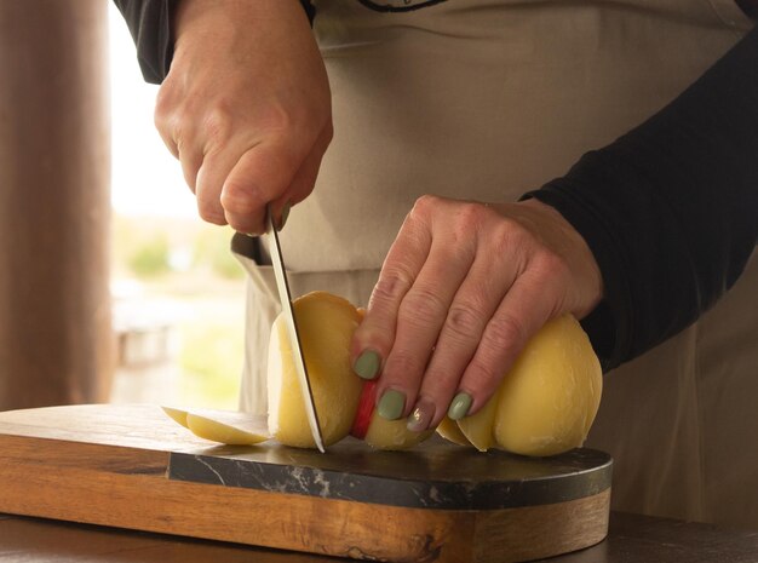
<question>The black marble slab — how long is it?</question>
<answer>209 mm</answer>
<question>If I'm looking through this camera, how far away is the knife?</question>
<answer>887 mm</answer>
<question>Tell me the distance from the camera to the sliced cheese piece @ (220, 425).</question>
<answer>899 mm</answer>
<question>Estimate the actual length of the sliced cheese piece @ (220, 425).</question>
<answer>55 mm</answer>
